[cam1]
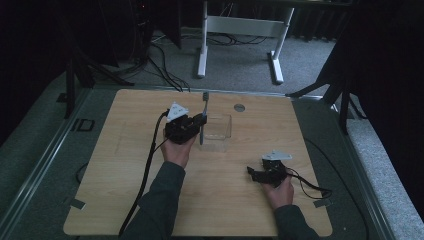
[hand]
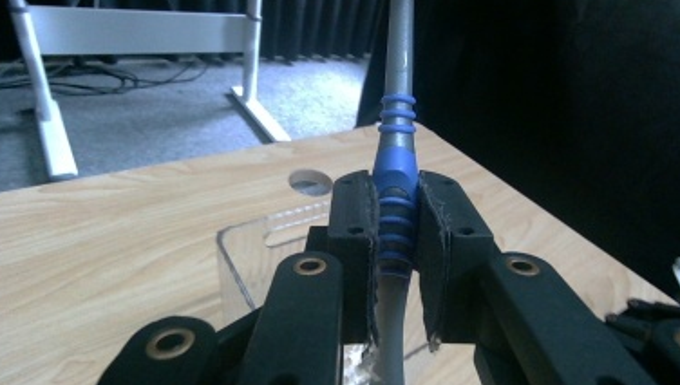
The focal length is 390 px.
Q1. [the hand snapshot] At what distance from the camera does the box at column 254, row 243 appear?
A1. 8.3 inches

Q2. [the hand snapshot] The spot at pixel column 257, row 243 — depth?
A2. 8.4 inches

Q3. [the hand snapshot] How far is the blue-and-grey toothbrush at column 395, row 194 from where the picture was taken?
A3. 3.9 inches

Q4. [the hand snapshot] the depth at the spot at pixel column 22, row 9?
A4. 46.9 inches

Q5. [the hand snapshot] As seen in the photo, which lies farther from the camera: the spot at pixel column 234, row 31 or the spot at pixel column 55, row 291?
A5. the spot at pixel column 234, row 31

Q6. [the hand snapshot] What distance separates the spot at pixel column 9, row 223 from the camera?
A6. 12.6 inches

